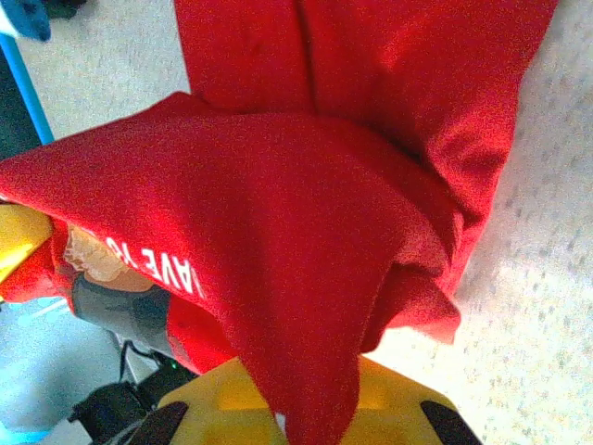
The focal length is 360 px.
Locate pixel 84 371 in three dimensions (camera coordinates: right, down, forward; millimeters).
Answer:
(-439, 299, 740)

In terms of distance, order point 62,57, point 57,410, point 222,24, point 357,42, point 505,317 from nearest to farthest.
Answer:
point 357,42 < point 505,317 < point 222,24 < point 62,57 < point 57,410

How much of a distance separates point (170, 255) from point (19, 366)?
0.752 meters

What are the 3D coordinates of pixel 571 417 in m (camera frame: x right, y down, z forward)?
(0.139, 0.098, 0.183)

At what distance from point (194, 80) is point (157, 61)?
0.072m

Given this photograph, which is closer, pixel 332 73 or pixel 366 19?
pixel 366 19

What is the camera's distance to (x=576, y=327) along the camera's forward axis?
0.165 m

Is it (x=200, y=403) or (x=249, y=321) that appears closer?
(x=200, y=403)

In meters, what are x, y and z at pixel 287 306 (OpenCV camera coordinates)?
(-0.002, 0.019, 0.088)

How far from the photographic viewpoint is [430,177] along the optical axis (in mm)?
157

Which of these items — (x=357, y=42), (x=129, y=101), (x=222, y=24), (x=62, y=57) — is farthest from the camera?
(x=62, y=57)

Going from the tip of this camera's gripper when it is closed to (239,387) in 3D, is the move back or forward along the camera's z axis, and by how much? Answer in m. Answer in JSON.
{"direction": "back", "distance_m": 0.021}

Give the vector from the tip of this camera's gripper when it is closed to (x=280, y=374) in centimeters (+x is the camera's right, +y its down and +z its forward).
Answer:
(-0.5, -0.5, -1.9)

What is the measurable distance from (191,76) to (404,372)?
0.250m

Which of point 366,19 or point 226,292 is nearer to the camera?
point 226,292

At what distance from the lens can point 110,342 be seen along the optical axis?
0.776 m

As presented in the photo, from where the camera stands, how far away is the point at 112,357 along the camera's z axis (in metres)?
0.782

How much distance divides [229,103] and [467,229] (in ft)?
0.532

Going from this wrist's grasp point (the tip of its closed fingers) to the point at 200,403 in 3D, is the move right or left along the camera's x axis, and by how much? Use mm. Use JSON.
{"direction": "left", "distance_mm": 18}

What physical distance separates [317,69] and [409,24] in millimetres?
53

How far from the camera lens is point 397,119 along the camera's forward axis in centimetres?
16.3

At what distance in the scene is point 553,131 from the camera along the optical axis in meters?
0.142

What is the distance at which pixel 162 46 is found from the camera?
28.1 centimetres

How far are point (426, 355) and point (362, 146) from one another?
14.8 centimetres

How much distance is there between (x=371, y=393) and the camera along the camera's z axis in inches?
2.82

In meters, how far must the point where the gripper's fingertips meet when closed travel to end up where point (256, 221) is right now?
0.042

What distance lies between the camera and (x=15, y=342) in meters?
0.640
